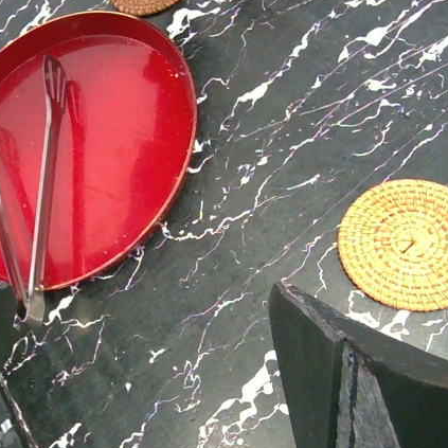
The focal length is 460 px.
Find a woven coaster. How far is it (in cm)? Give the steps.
Location: (415, 230)
Edges: (395, 307), (436, 183)
Size in pixels = sqrt((436 - 395)**2 + (307 - 183)**2) = 131 px
Actual size ~ 9.6 cm
Depth = focal length * actual size / size in pixels = 460 * 9.6 / 131 = 33.7 cm
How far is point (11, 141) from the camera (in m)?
0.502
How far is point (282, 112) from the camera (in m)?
0.398
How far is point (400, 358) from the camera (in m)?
0.082
